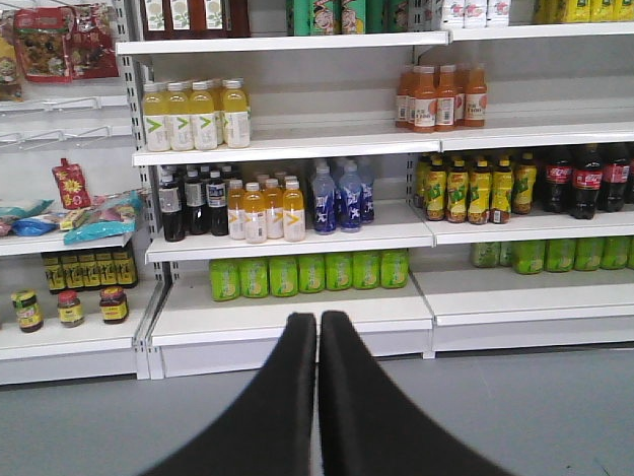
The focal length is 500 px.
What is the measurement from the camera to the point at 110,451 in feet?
4.47

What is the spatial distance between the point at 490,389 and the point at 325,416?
1.57 m

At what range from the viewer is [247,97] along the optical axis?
144.0 cm

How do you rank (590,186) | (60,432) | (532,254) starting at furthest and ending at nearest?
1. (532,254)
2. (590,186)
3. (60,432)

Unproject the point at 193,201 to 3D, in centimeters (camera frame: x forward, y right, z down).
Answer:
(159.3, -39.4, -11.6)

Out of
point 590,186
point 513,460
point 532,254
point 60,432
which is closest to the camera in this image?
point 513,460

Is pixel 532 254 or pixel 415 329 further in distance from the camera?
pixel 532 254

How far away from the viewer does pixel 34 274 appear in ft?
5.88

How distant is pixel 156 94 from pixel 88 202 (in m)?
0.59

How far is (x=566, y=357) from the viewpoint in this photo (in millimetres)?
1655

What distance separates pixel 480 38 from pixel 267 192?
0.75 meters

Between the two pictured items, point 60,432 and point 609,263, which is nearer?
point 60,432

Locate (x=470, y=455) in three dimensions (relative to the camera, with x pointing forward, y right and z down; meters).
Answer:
(0.065, 0.019, 0.028)

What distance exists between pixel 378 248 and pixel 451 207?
0.925 ft

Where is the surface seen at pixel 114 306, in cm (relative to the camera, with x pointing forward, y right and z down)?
(160.9, -64.5, 21.6)

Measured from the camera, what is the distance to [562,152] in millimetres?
1669

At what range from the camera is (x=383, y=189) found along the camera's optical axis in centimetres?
184.0

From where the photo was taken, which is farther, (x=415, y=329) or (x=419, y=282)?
(x=419, y=282)

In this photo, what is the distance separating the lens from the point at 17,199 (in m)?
1.74

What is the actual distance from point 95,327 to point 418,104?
1231 mm

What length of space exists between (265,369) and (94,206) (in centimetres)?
175.5

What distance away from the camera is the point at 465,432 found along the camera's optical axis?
1375mm

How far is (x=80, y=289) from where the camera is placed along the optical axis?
176.2 centimetres
